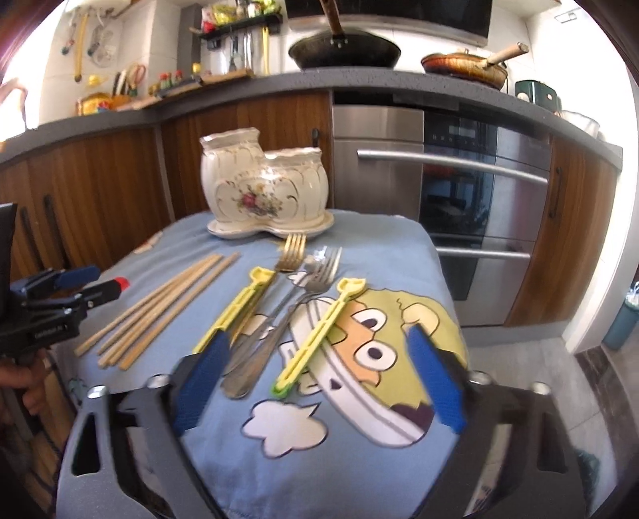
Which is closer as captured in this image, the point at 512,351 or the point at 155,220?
the point at 155,220

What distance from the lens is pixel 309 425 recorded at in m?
0.113

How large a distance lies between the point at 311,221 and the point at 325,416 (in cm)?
23.8

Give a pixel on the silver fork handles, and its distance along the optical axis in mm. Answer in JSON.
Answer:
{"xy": [260, 355], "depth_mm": 160}

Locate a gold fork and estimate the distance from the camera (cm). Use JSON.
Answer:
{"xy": [291, 255], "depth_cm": 28.1}

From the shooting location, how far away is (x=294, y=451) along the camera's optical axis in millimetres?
99

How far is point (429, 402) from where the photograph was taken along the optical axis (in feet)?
0.390

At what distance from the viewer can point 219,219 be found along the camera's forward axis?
320 millimetres

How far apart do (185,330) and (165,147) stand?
1.982 feet

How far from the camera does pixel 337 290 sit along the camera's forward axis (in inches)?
8.84

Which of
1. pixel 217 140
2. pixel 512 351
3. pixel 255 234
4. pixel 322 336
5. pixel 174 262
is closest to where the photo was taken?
pixel 322 336

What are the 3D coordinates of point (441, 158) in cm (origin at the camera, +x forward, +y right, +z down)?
(42.9, 24.9, -21.7)

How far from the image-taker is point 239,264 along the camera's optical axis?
275 millimetres

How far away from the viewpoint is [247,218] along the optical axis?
12.44 inches

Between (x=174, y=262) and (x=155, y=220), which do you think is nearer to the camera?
(x=174, y=262)

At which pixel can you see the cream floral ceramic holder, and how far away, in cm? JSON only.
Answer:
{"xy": [263, 189], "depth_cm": 28.6}

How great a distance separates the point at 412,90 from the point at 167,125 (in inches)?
24.22

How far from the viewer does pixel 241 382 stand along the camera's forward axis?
0.454ft

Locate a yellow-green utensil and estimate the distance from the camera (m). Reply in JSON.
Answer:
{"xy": [319, 333], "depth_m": 0.170}

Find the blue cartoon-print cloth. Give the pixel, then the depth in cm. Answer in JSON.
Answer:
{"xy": [359, 470], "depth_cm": 8.7}

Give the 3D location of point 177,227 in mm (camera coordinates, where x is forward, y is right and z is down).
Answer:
(379, -253, -65)

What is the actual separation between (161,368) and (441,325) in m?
0.215
